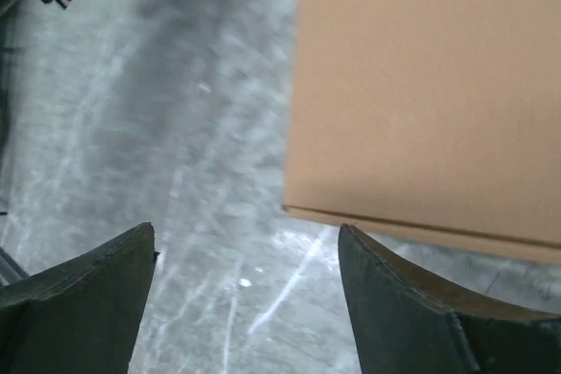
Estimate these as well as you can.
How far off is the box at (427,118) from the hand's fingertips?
106 mm

